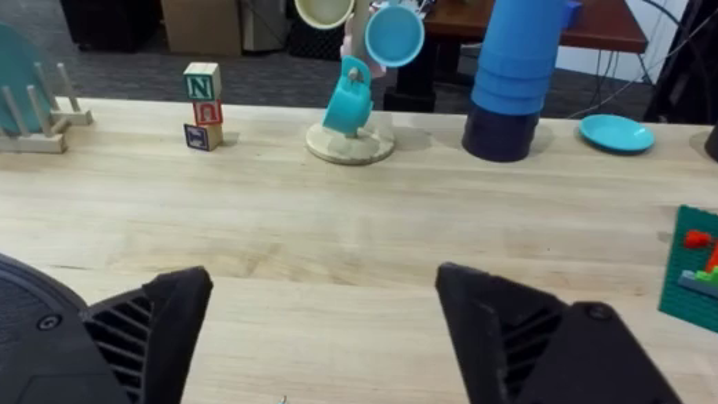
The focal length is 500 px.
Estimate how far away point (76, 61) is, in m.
3.082
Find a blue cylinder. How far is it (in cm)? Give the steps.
Position in the image: (521, 43)
Opposite edges: (478, 70), (549, 84)
Size in pixels = √((549 − 478)² + (84 − 70)²) = 72 px
Real size ≈ 7.0 cm
Depth = focal length × real size / size in pixels = 500 × 7.0 / 72 = 48.6 cm
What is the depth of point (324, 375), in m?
0.334
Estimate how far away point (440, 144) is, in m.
0.575
